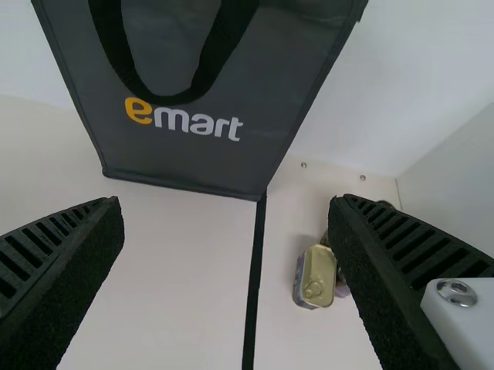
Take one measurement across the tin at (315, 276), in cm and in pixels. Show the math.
Real size ≈ 6.4 cm
Edge pixels: (296, 274), (335, 279)
Apparent size = √((335 − 296)² + (279 − 274)²) = 39 px
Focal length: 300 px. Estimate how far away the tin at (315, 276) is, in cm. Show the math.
Distance from the camera = focal length × real size / apparent size = 300 × 6.4 / 39 = 49.2 cm
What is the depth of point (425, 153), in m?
0.616
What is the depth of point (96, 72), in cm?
34.1
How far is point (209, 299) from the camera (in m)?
0.483
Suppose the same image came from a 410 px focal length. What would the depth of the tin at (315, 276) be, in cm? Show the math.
Distance from the camera = focal length × real size / apparent size = 410 × 6.4 / 39 = 67.3 cm
